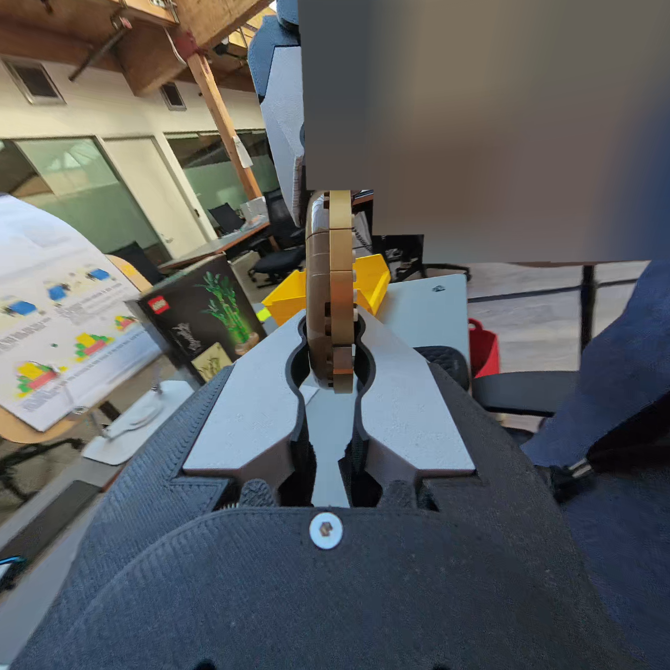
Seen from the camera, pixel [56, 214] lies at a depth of 355.1 cm.
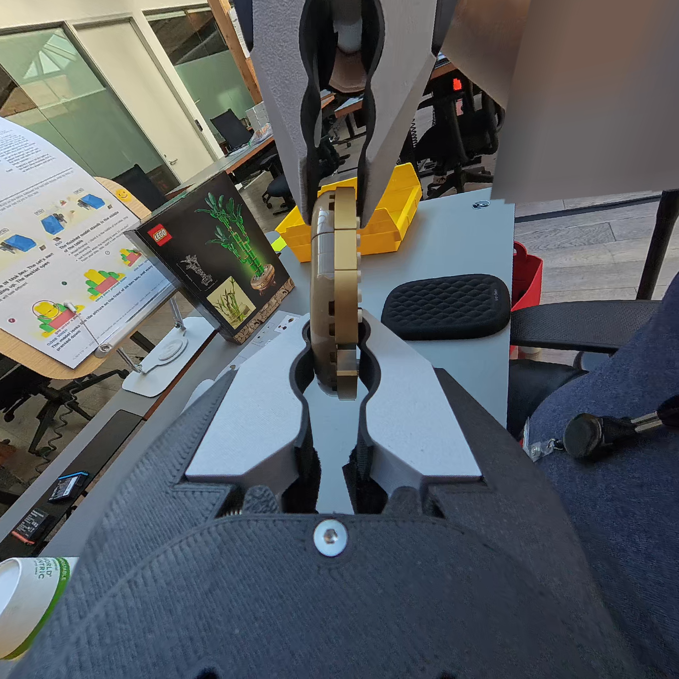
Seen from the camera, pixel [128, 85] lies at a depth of 385.1 cm.
